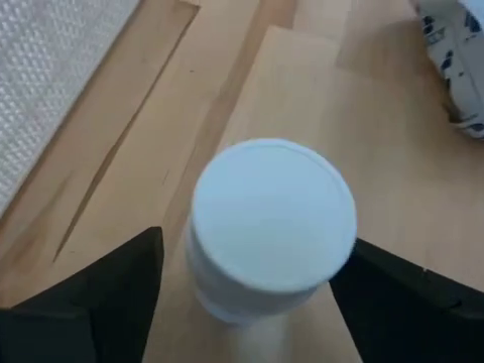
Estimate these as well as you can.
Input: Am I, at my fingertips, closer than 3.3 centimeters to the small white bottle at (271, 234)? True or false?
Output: false
